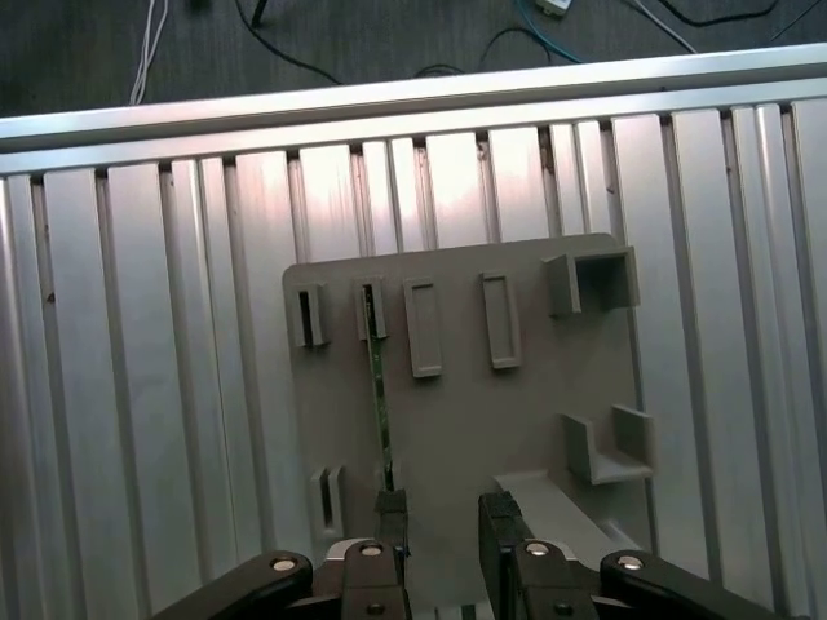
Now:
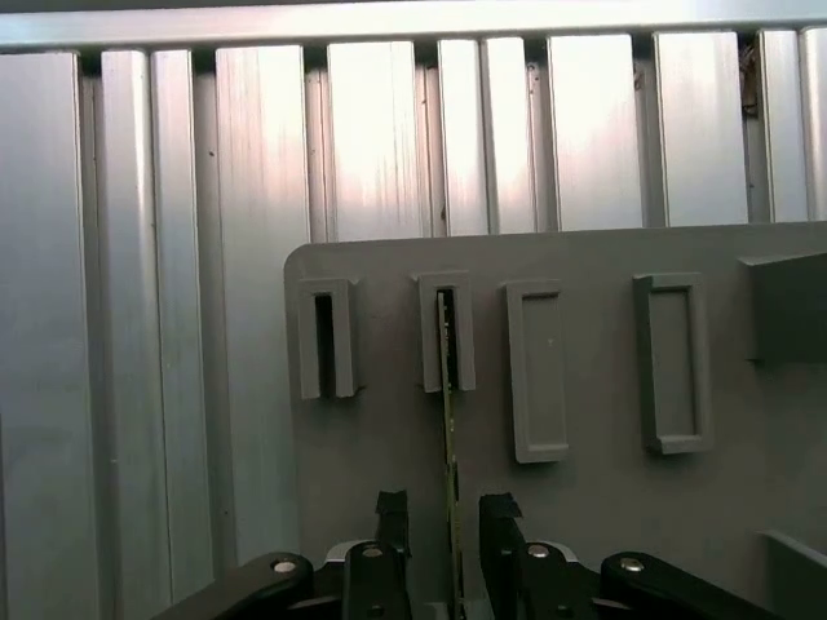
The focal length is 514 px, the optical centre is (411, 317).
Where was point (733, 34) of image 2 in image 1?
[534, 128]
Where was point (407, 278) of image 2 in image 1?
[352, 280]
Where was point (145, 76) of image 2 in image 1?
[196, 173]
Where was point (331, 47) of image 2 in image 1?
[301, 150]
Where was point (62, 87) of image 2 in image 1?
[151, 183]
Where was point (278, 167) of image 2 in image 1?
[275, 220]
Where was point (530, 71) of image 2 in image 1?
[420, 153]
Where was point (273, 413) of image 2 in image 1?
[279, 360]
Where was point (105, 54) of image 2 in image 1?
[173, 163]
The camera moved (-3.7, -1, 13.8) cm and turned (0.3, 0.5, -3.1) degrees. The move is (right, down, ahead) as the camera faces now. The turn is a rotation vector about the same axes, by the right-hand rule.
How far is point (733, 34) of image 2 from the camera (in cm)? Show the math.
Match in image 1: (534, 128)
Lens distortion: small
Without the rotation = (534, 128) rotated by (-0.3, -0.5, 3.1) degrees = (539, 138)
Disparity in x = 539 - 733 = -194 px
Pixels from centre = 539 - 411 = 128 px
Depth = (focal length * move right - pixels from centre * move ahead) / disparity = (514 * (-3.7) - 128 * 13.8) / (-194) = (-1901.8 - 1766.4) / (-194) = -3668.2 / (-194) = 18.9 cm
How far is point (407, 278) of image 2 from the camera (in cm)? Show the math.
Match in image 1: (352, 280)
Lens distortion: small
Without the rotation = (352, 280) rotated by (-0.3, -0.5, 3.1) degrees = (349, 279)
Disparity in x = 349 - 407 = -58 px
Pixels from centre = 349 - 411 = -62 px
Depth = (focal length * move right - pixels from centre * move ahead) / disparity = (514 * (-3.7) - (-62) * 13.8) / (-58) = (-1901.8 - (-855.6)) / (-58) = -1046.2 / (-58) = 18.0 cm
